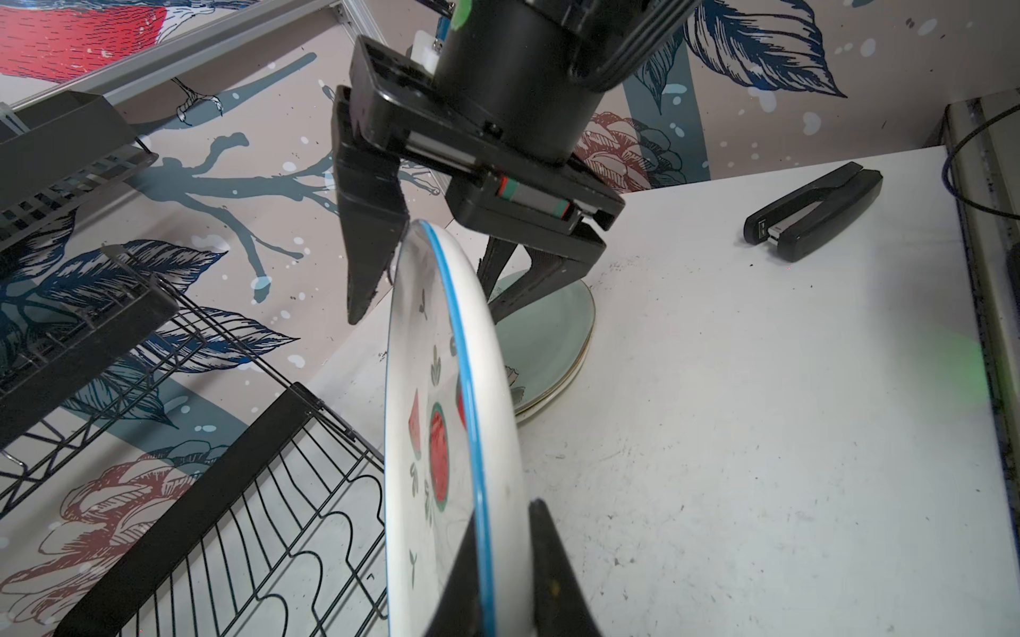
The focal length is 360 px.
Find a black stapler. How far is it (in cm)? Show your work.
Pixel: (798, 226)
Endpoints: (802, 187), (831, 238)
Span in pixels = √((831 - 802)² + (238 - 187)²) = 59 px
Actual span ≈ 5.2 cm
Depth = focal length · actual span / span in pixels = 360 · 5.2 / 59 = 31.7 cm
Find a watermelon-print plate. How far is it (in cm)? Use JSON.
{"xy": [455, 474], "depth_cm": 14.0}
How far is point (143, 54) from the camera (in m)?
0.43
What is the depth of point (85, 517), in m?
0.45
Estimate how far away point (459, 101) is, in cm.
11.5
